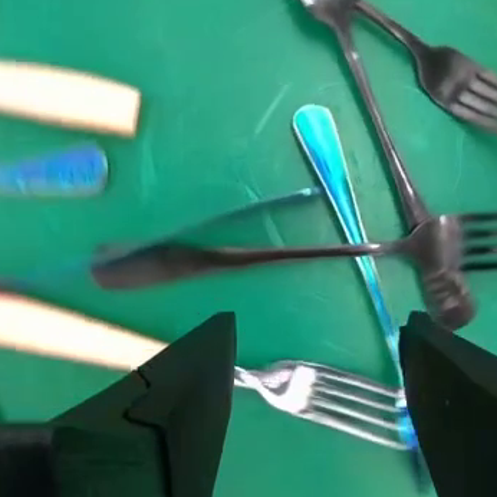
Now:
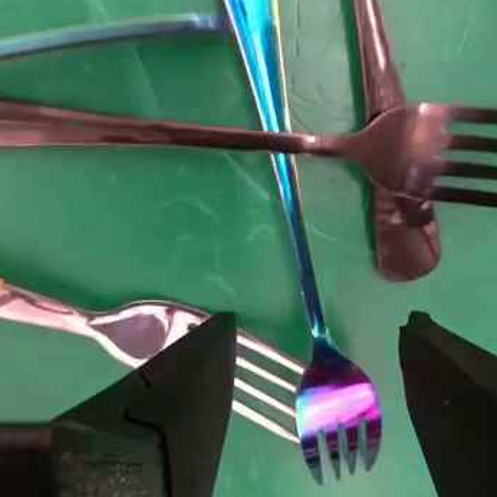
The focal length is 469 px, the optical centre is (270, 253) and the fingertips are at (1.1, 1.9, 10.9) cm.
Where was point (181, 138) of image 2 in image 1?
[299, 255]
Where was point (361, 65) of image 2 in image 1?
[400, 199]
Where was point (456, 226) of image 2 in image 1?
[481, 286]
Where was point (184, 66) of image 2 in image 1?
[298, 217]
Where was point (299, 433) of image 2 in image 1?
[404, 444]
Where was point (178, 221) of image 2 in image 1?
[302, 308]
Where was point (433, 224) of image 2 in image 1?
[465, 288]
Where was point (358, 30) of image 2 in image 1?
[395, 181]
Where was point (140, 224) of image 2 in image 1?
[278, 312]
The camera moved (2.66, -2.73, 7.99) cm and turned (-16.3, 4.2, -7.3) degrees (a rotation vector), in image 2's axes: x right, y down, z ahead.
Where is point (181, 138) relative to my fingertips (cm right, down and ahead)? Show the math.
Match in image 1: (299, 255)
Lens distortion: small
Corrected for the turn = (299, 255) rotated by (16.3, -4.2, 7.3) degrees = (273, 120)
Disparity in x = 273 − 181 = 92 px
Pixels from centre = 273 − 270 = 3 px
Depth = (focal length × move right − pixels from centre × move ahead) ÷ disparity = (469 × 2.66 − 3 × 7.99) ÷ 92 = (1247.54 − 23.97) ÷ 92 = 1223.57 ÷ 92 = 13.3 cm
Right of the camera = (x − centre x) × depth ÷ focal length = (181 − 270) × 13.3 ÷ 469 = -2.5 cm
Down from the camera = (y − centre y) × depth ÷ focal length = (138 − 253) × 13.3 ÷ 469 = -3.3 cm
Offset = (right, down, depth) − fingertips = (-2.5, -3.3, 13.3) − (1.1, 1.9, 10.9) = (-3.6, -5.2, 2.4) cm
Is that point where the fingertips would close? no
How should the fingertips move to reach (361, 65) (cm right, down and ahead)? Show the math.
Match in image 1: (400, 199)
Lens distortion: small
Corrected for the turn = (400, 199) rotated by (16.3, -4.2, 7.3) degrees = (386, 74)
Disparity in x = 386 − 361 = 25 px
Pixels from centre = 386 − 270 = 116 px
Depth = (focal length × move right − pixels from centre × move ahead) ÷ disparity = (469 × 2.66 − 116 × 7.99) ÷ 25 = (1247.54 − 926.84) ÷ 25 = 320.7 ÷ 25 = 12.8 cm
Right of the camera = (x − centre x) × depth ÷ focal length = (361 − 270) × 12.8 ÷ 469 = 2.5 cm
Down from the camera = (y − centre y) × depth ÷ focal length = (65 − 253) × 12.8 ÷ 469 = -5.1 cm
Offset = (right, down, depth) − fingertips = (2.5, -5.1, 12.8) − (1.1, 1.9, 10.9) = (1.4, -7.0, 1.9) cm
Is that point where the fingertips would close? no
